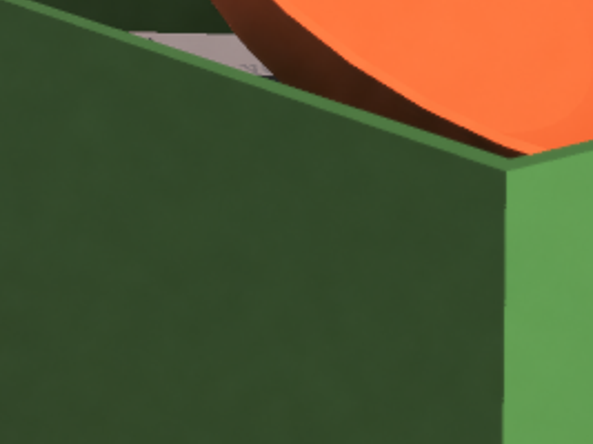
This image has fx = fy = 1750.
### Which has the lower depth value, the surface at (591, 116) or the surface at (320, 225)?
surface at (320, 225)

### How long would a straight line from the surface at (320, 225) to the surface at (547, 18) be (mm)? Number only.
198

### Which is nearer to us in this shot, the surface at (167, 207) or the surface at (503, 183)?
surface at (503, 183)

### Given the surface at (536, 96) and the surface at (516, 238), return the one closer to the camera.
surface at (516, 238)

### distance from camera to the surface at (547, 18) (mm)? Number only.
451

